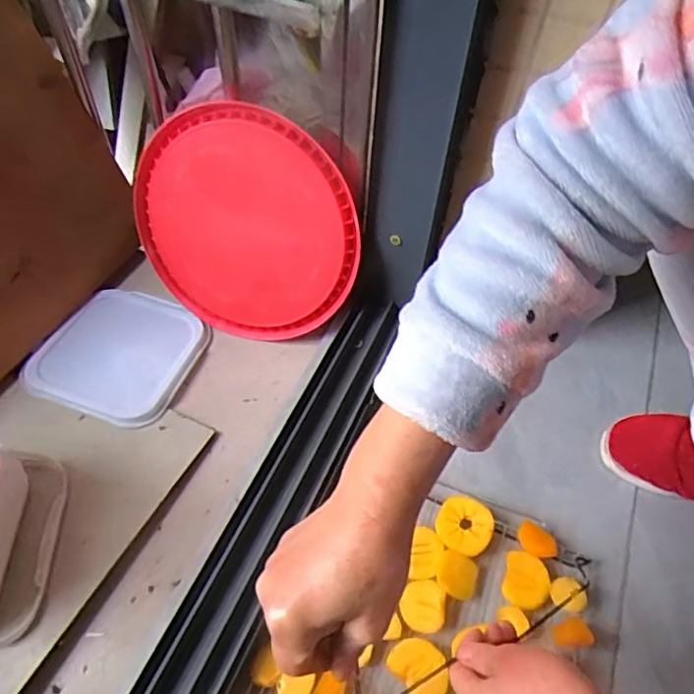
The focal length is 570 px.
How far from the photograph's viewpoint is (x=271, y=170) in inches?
26.99

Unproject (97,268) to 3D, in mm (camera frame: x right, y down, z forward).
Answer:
(-352, -110, 802)

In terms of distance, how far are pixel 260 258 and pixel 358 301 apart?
14.4 centimetres

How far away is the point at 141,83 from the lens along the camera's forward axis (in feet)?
2.440

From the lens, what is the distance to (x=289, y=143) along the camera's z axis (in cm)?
66.6

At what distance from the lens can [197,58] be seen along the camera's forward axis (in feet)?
2.733

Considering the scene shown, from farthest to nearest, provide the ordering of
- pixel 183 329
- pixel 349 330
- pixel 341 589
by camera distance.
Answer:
1. pixel 183 329
2. pixel 349 330
3. pixel 341 589

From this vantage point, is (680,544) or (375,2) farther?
(680,544)

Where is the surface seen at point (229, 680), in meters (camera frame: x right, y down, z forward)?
(-0.110, 0.312, 0.531)

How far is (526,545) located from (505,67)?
1.610ft

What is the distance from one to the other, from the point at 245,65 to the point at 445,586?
0.695 metres

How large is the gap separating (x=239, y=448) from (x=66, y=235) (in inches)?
14.60

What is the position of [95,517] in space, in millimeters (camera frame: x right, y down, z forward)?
(-280, 190, 632)

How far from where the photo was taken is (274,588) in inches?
12.16

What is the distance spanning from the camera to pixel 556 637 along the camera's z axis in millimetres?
566

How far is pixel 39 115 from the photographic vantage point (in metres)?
0.712

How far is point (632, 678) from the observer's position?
564 millimetres

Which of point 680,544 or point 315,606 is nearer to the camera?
point 315,606

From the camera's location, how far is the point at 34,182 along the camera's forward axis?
28.29 inches

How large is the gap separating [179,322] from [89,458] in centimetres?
22.0

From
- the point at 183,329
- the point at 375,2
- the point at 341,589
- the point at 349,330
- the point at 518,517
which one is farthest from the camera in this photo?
the point at 183,329

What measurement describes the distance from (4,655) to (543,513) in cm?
58.7

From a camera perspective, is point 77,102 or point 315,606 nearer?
point 315,606
